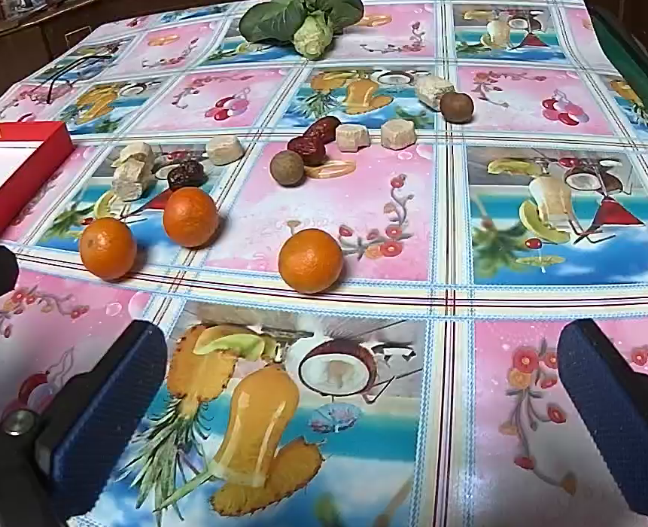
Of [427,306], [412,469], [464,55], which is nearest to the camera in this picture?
[412,469]

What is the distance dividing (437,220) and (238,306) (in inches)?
4.64

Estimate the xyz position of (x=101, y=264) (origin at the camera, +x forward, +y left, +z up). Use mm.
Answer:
(234, 121, -4)

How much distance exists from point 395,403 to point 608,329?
0.104 m

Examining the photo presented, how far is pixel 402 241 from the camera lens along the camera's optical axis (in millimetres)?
246

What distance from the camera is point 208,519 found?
152 mm

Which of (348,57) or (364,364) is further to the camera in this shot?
(348,57)

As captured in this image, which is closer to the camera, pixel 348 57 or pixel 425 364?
pixel 425 364

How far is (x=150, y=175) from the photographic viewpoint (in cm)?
31.1

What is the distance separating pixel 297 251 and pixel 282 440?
0.285 ft

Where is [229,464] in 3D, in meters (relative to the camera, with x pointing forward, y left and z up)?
(0.169, 0.038, -0.080)

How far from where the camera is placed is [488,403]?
173 millimetres

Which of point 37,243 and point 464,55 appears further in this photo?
point 464,55

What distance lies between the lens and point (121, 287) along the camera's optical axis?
245mm

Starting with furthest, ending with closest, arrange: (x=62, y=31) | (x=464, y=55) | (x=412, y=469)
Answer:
(x=62, y=31) → (x=464, y=55) → (x=412, y=469)

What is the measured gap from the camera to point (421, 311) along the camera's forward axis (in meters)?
0.212

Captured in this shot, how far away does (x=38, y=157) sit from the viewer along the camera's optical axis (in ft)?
1.065

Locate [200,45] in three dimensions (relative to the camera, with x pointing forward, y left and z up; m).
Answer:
(0.525, 0.161, 0.269)

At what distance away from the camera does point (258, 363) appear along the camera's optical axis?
20.3cm

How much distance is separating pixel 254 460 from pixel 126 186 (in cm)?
20.8

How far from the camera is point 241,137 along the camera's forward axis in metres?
0.344

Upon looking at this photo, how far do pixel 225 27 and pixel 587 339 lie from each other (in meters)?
0.585

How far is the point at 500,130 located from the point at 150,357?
292 mm
